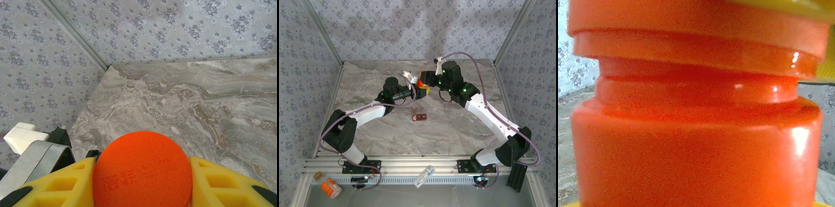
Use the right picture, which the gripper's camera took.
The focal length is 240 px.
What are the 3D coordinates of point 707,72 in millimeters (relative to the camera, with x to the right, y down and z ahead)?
(2, -6, 47)

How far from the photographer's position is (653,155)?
4.4cm

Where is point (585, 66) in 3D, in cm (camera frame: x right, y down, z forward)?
(-29.3, -9.7, 61.9)

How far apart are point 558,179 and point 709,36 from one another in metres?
0.417

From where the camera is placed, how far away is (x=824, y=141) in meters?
0.632

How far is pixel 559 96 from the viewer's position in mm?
572

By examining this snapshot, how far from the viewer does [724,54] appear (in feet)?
0.146

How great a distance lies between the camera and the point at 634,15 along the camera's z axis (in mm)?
43

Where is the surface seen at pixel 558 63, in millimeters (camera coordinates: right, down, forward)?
(-317, -93, 537)

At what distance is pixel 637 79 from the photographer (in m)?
0.049

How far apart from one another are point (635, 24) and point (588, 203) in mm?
40

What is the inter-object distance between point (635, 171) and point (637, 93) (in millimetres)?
16

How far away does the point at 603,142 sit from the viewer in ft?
0.153

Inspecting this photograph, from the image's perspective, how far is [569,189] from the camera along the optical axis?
356mm

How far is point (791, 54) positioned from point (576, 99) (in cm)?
62.0

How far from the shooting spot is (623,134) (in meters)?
0.045

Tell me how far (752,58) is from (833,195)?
591 millimetres

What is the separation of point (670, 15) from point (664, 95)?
0.050ft
